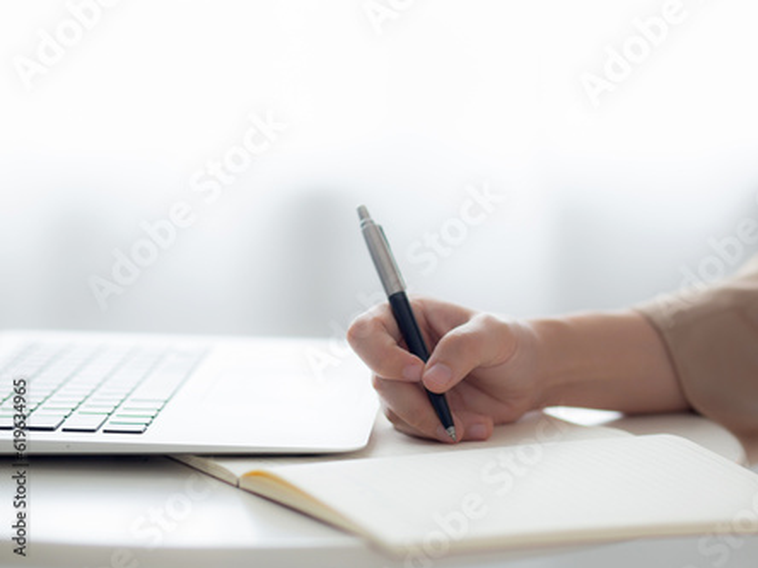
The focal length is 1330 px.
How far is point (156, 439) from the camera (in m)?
0.622
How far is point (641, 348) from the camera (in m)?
0.764
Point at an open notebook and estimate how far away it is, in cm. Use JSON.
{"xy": [524, 492], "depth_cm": 57.5}
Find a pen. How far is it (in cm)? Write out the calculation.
Pixel: (402, 307)
Opposite edges: (362, 207), (454, 440)
Size in the image = √((454 − 362)² + (440 − 207)²) = 251 px
Physical size ≈ 13.1 cm
Distance from the camera = focal length × physical size / size in the image = 1330 × 13.1 / 251 = 69.4 cm
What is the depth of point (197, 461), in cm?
62.6
